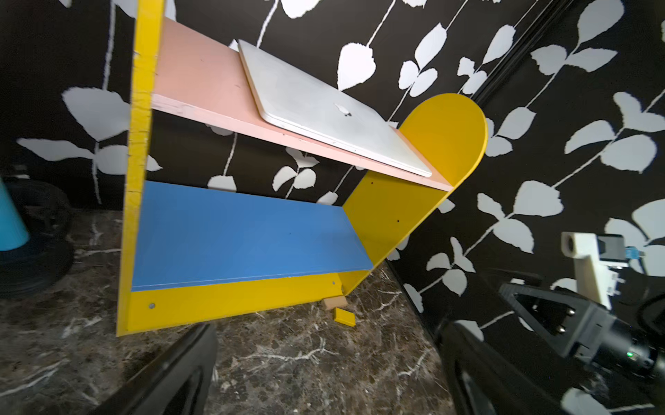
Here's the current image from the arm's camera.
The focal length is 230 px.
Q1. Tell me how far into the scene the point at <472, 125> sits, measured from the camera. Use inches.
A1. 17.7

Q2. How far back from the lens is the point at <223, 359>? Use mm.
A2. 426

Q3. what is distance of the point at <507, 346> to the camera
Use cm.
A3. 66.9

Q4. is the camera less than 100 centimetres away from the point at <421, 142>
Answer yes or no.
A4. Yes.

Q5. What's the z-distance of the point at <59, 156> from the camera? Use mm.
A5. 432

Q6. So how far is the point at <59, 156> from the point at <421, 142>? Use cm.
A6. 72.3

